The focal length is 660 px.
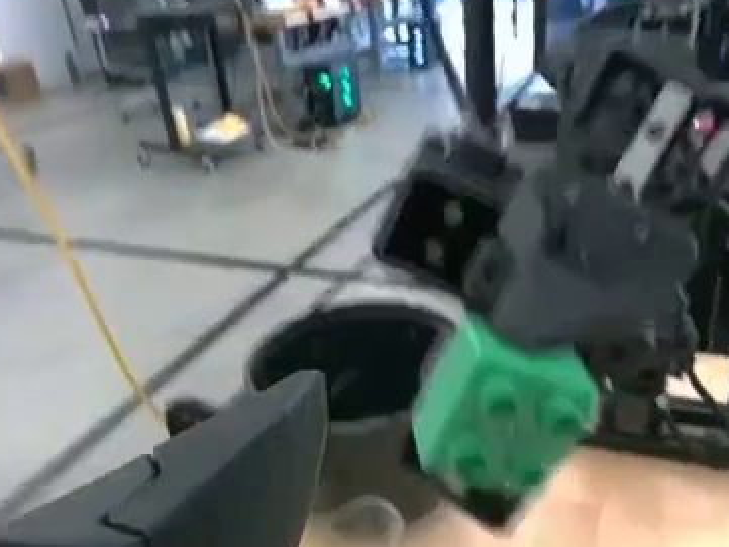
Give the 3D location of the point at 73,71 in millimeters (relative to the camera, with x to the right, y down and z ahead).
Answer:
(-2313, -1637, 5696)

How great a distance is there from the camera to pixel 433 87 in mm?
5311

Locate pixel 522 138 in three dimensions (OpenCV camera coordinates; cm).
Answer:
(24.0, -20.5, 96.7)

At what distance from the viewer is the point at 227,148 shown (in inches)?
170.35

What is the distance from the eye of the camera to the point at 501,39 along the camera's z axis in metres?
0.973

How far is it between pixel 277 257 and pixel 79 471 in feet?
4.253

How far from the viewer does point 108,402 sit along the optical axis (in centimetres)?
219.4

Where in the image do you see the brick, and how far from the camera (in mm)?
[501,408], 143 mm

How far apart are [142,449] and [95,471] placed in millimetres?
126

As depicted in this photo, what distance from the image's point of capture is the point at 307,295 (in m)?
2.671

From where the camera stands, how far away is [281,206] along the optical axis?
355.4 cm

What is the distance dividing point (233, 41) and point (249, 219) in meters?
1.648

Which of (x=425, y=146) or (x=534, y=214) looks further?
(x=425, y=146)

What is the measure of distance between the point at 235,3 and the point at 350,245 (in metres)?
2.127

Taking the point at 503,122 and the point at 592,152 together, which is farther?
the point at 503,122

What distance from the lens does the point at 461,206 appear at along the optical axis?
24.9cm

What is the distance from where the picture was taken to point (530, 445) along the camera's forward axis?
0.147 meters

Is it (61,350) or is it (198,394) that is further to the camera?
(61,350)
